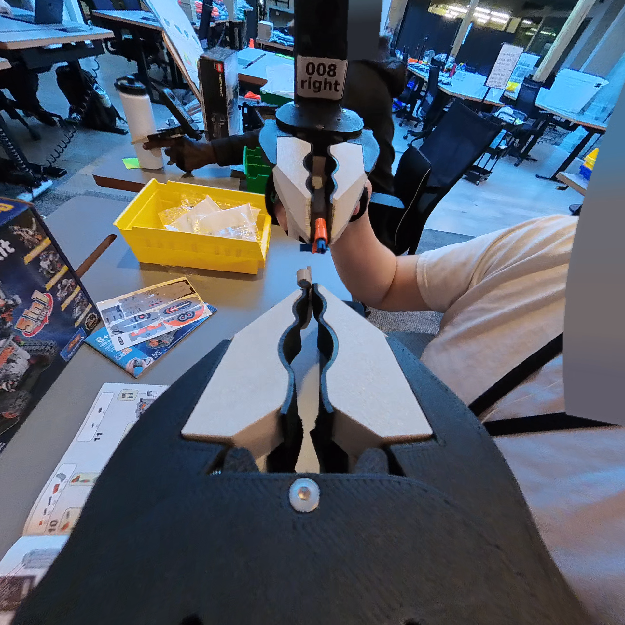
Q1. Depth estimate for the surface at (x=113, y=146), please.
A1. 244.0 cm

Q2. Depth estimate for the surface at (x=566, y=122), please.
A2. 383.5 cm

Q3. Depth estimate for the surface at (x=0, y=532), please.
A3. 29.2 cm

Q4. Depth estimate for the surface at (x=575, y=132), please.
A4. 441.5 cm

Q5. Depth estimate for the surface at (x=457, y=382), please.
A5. 34.4 cm

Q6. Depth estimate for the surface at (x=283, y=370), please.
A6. 8.3 cm

